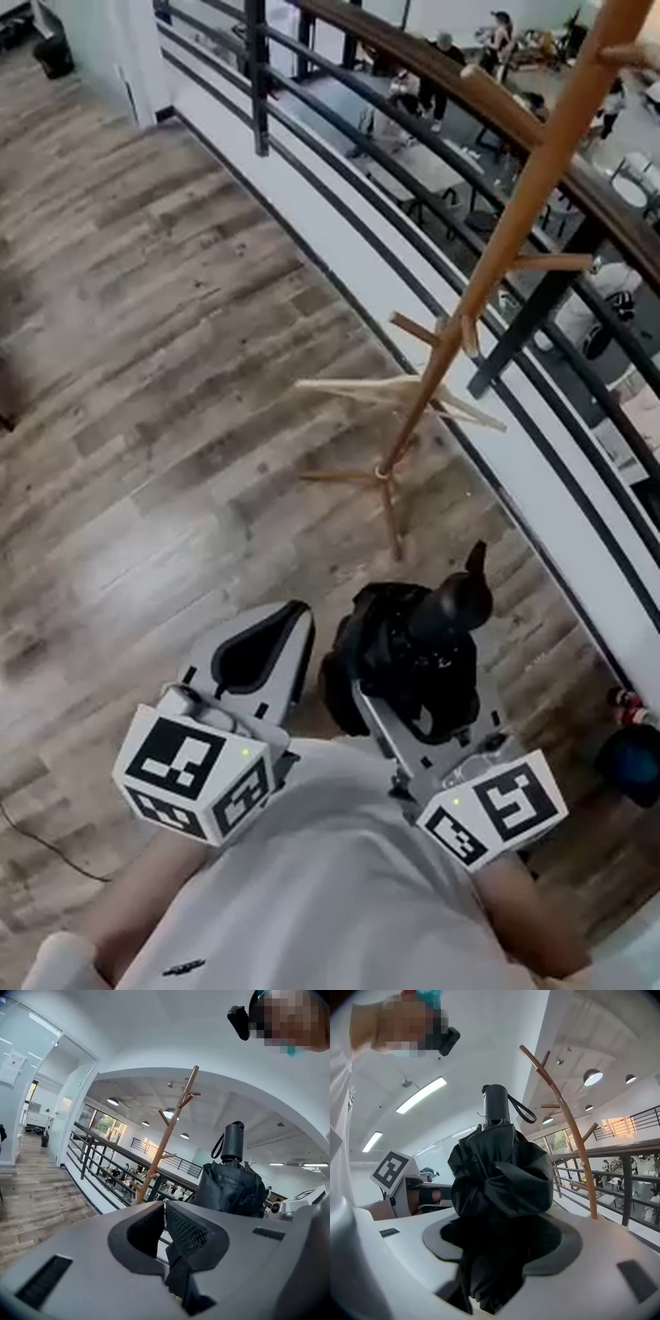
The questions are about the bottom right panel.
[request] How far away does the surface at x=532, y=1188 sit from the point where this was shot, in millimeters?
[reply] 66 mm
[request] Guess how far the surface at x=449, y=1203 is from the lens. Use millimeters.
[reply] 134 mm
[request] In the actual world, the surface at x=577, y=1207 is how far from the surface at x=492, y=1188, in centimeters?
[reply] 189.1 cm
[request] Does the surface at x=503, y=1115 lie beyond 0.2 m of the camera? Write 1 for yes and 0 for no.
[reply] 0
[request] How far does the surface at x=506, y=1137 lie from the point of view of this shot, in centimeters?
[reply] 8.6 cm
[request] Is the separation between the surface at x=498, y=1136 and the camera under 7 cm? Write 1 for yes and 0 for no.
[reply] 0
